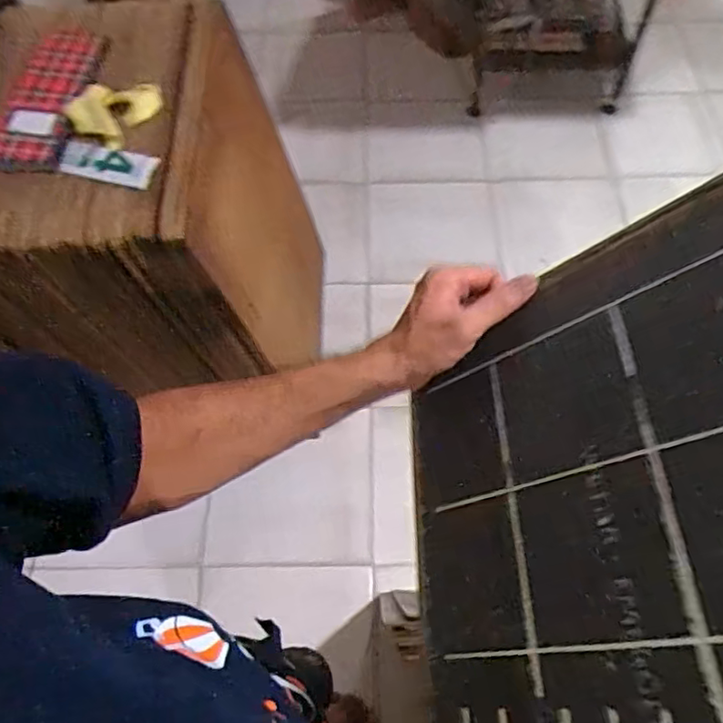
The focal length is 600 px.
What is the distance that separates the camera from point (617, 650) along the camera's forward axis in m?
0.330

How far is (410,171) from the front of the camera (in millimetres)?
1995

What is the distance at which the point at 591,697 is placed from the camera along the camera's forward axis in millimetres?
331

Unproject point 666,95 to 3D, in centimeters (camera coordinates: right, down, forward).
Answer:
(100.2, -87.3, 197.8)

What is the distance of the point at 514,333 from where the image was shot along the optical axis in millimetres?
445

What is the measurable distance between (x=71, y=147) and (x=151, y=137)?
124mm

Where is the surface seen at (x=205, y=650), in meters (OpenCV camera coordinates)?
(-0.122, 0.225, 0.470)

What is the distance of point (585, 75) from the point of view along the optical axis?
6.928 ft

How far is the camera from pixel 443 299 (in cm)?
45.3

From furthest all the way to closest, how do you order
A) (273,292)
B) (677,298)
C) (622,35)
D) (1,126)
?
(622,35) → (273,292) → (1,126) → (677,298)

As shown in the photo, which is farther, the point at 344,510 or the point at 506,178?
the point at 506,178

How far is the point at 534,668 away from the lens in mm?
360

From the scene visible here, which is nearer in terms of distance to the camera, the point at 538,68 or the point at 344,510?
the point at 344,510

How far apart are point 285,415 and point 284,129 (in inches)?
66.42

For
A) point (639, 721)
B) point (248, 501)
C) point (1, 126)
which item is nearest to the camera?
point (639, 721)

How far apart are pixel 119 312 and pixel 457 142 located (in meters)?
1.400

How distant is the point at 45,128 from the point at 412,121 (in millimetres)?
1752

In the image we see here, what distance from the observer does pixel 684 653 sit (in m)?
0.305

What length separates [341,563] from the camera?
1413 mm

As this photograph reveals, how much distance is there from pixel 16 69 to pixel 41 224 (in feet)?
0.858

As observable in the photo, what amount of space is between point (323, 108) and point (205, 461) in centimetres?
216.0

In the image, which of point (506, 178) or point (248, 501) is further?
point (506, 178)

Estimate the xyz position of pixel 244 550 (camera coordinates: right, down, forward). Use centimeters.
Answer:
(-27.3, 44.2, 141.0)
